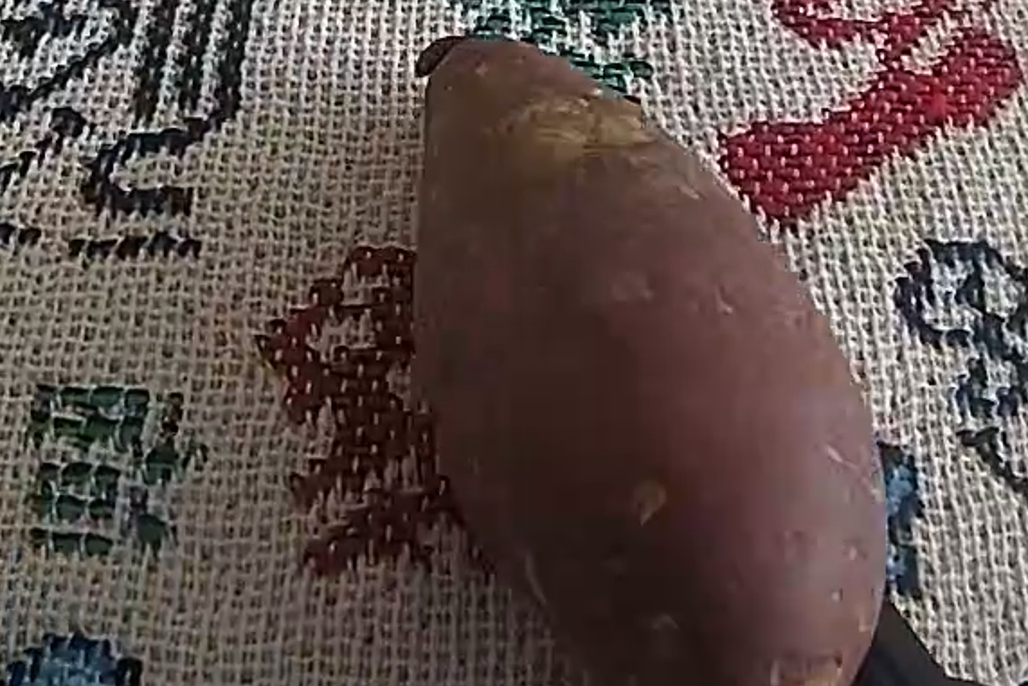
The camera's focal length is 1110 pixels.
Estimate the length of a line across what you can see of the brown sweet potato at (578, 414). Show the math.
Physical span ~ 3.8 cm
Endpoints: (445, 478), (814, 302)
Span in pixels = sqrt((814 - 445)**2 + (478 - 302)**2) = 409 px
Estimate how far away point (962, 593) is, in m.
0.113
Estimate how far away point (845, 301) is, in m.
0.131
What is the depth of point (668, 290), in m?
0.092
